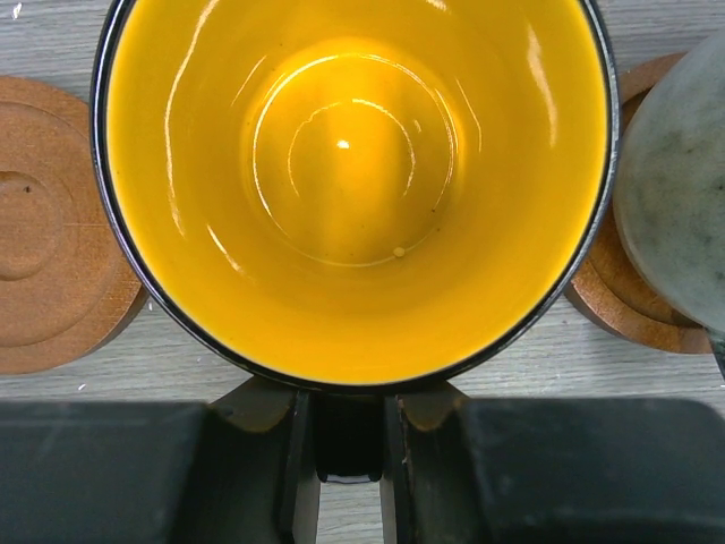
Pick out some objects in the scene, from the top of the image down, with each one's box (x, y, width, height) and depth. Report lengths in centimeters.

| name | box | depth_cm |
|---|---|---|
| brown wooden coaster | [566, 53, 145, 301] | 16.0 |
| brown wooden coaster | [0, 77, 146, 297] | 16.3 |

